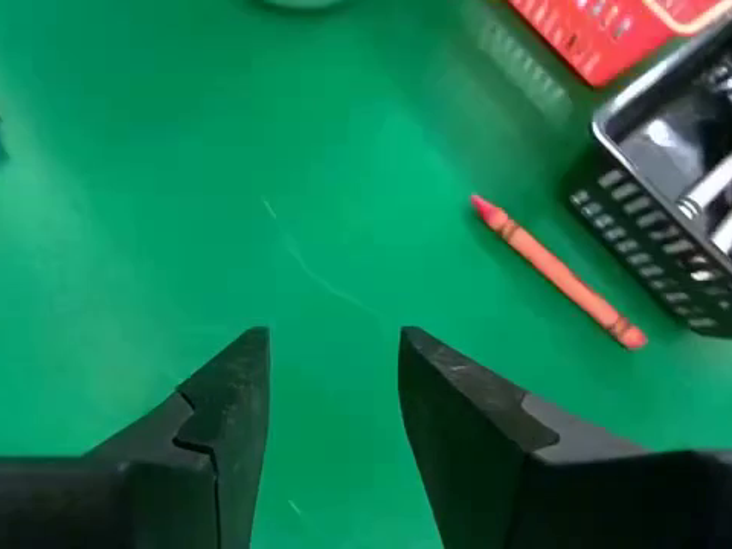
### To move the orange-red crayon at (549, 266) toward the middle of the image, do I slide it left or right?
left

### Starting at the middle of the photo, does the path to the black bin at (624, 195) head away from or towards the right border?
towards

